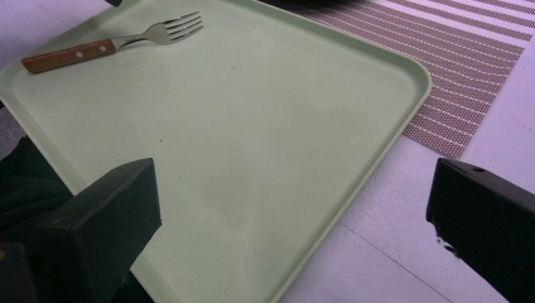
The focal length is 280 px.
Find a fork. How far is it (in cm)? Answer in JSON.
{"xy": [165, 33], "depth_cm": 32.3}
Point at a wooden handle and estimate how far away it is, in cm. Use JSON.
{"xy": [43, 62], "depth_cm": 30.0}
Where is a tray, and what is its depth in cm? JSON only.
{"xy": [266, 107], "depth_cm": 24.2}
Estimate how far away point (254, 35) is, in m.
0.300
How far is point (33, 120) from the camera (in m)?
0.266
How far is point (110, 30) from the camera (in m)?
0.341
